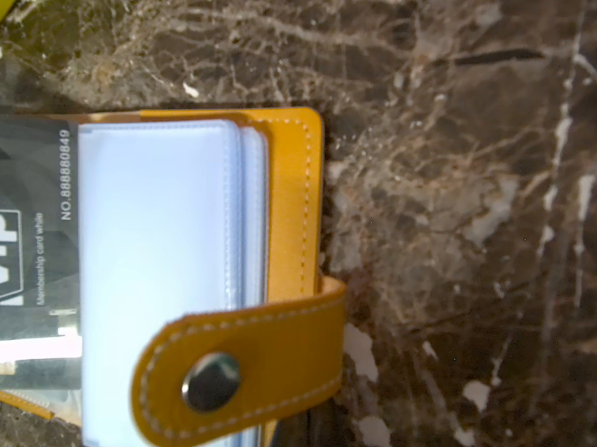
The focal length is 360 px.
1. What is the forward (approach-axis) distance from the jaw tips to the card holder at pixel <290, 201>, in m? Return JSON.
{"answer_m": 0.021}
